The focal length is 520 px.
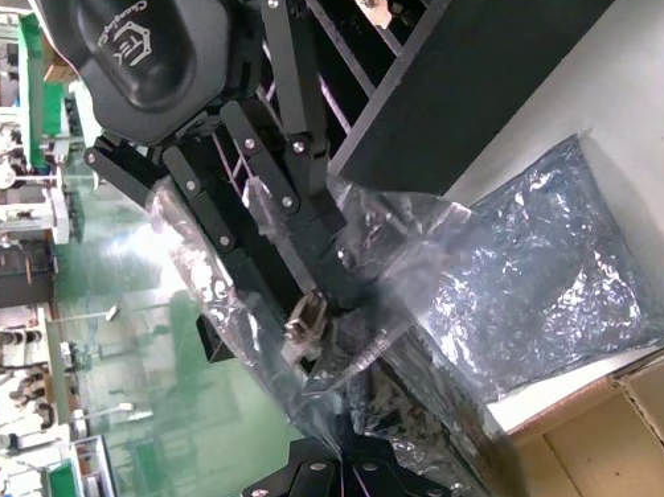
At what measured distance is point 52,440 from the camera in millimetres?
5733

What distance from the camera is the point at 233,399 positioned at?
3098 mm

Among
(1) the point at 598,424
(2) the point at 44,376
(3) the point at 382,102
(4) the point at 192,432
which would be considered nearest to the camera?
(3) the point at 382,102

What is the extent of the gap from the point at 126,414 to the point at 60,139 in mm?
2711

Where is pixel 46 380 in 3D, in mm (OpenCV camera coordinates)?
(-2432, 1123, 4349)

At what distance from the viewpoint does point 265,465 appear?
2.85m

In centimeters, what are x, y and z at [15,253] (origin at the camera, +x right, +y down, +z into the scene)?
(-389.1, 5.7, 623.2)

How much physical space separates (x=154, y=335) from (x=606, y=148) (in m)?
4.24

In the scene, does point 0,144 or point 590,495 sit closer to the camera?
point 590,495

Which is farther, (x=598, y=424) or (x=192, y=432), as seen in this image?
(x=192, y=432)

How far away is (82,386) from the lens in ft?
20.80

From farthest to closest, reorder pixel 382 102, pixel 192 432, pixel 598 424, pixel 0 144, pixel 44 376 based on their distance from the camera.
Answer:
pixel 0 144
pixel 44 376
pixel 192 432
pixel 598 424
pixel 382 102

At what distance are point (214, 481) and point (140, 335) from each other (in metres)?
1.56

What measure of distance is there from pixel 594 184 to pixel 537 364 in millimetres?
151

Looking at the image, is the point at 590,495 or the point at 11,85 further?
the point at 11,85

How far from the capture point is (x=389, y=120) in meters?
0.37

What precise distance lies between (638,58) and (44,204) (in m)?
6.62

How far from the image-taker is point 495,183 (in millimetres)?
453

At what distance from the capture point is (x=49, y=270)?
645.5 cm

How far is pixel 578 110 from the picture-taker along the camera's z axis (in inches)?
15.27

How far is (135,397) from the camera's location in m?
4.73

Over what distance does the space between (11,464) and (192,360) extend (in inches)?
140.39

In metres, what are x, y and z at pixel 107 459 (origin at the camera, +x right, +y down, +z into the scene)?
(-2.527, 2.377, 5.774)
